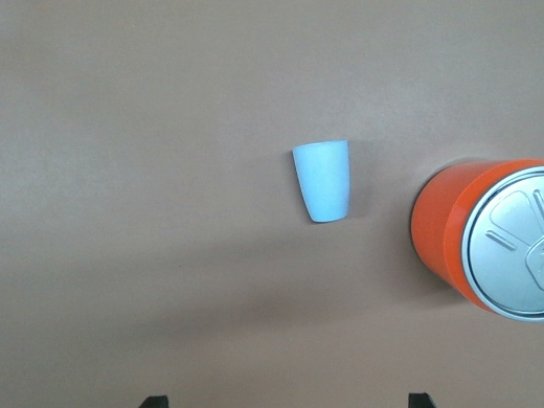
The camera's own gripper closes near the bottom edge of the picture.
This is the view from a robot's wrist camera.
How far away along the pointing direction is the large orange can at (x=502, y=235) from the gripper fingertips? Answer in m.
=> 0.256 m
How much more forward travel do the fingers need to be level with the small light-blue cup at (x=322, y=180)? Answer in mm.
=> 397 mm
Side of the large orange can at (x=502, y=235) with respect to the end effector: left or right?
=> Right
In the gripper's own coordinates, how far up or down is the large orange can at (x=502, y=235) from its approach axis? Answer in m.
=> 0.047 m up
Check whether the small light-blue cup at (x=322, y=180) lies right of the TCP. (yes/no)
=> Yes
